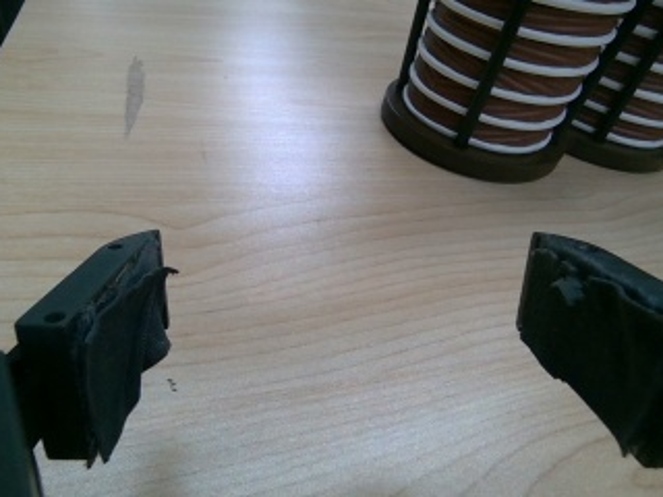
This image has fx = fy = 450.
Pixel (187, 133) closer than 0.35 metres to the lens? Yes
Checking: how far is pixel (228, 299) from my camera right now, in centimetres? 15.4 centimetres
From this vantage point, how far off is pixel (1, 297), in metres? 0.135 metres
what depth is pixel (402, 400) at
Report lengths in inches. 5.5 inches
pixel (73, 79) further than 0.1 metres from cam Yes
